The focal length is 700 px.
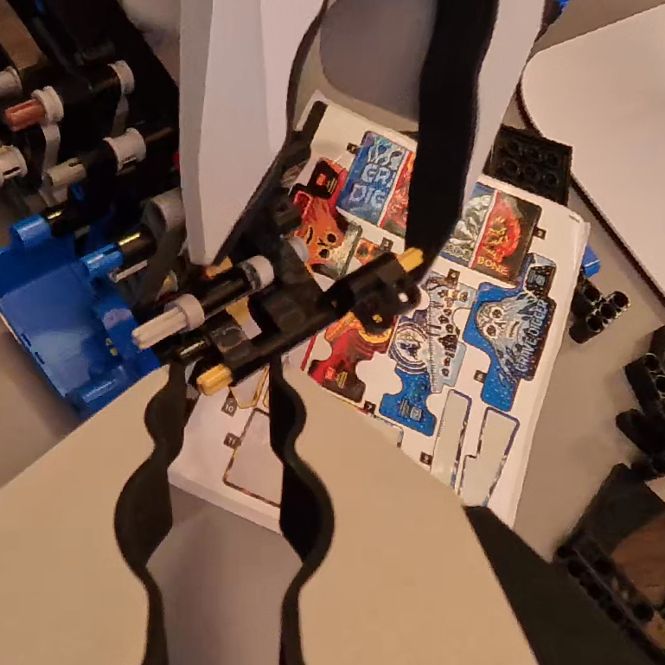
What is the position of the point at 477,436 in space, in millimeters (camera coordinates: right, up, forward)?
(42, -34, 220)

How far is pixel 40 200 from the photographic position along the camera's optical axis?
0.177m

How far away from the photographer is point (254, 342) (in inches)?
6.14

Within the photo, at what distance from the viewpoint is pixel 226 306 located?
15.9 cm

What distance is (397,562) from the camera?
8.4 cm

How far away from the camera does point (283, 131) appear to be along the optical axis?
136 millimetres

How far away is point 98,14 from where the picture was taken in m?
0.168

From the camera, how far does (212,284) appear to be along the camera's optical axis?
157 millimetres

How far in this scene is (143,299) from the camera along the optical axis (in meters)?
0.155

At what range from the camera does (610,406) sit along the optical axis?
246 millimetres
